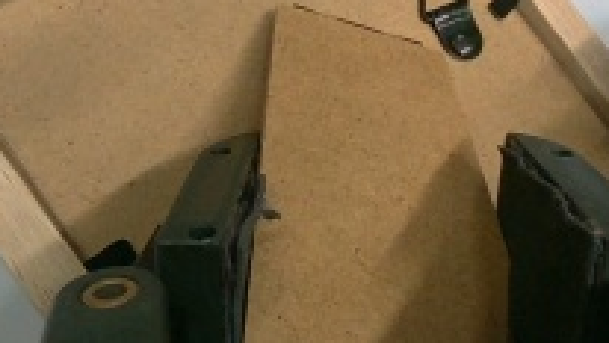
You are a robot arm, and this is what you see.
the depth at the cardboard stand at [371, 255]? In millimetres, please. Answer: Roughly 86 millimetres from the viewpoint.
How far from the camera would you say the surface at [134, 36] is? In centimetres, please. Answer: I'd estimate 10.4 centimetres.
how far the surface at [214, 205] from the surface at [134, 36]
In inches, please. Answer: Around 1.6 inches, point to point.
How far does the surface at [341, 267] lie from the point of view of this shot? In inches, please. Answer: About 3.3 inches from the camera.
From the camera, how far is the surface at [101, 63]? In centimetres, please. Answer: Roughly 10.2 centimetres.
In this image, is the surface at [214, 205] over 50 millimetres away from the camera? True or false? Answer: True
